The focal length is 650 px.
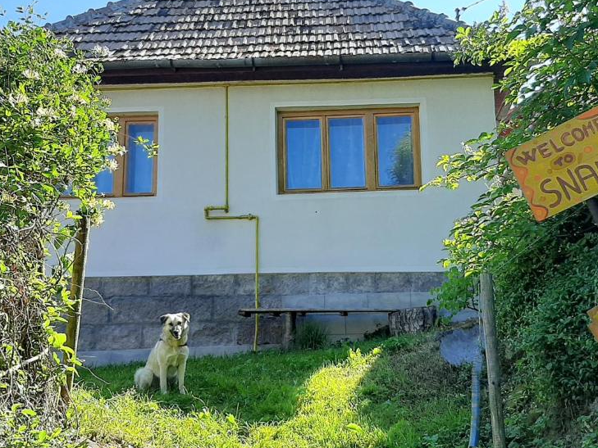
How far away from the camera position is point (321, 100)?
941cm

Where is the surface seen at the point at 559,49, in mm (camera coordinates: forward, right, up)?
(4140, 1716, 1153)

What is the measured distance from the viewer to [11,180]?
3.33 m

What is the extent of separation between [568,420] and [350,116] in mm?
6087

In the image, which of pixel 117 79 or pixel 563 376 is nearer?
pixel 563 376

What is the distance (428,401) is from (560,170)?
3183 millimetres

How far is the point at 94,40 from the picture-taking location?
10278 millimetres

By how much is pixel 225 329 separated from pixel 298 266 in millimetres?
1313

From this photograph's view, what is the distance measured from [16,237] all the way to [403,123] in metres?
6.71

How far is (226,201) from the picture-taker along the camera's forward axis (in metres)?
9.27

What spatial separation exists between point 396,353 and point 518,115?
3.55 m

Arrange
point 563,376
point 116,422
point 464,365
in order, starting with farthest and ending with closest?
1. point 464,365
2. point 116,422
3. point 563,376

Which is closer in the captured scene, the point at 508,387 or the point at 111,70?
the point at 508,387

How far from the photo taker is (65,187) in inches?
153

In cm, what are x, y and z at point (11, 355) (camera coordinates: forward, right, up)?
(360, -154, -71)

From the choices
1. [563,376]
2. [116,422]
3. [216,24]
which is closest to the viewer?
[563,376]

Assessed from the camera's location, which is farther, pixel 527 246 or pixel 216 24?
pixel 216 24

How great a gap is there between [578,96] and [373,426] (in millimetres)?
2997

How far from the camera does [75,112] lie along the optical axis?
3845 mm

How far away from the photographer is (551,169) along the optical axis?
3220 mm

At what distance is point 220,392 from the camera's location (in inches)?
256

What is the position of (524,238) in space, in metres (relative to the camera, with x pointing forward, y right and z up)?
(4.45, 1.58, -0.10)

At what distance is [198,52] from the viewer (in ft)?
31.1
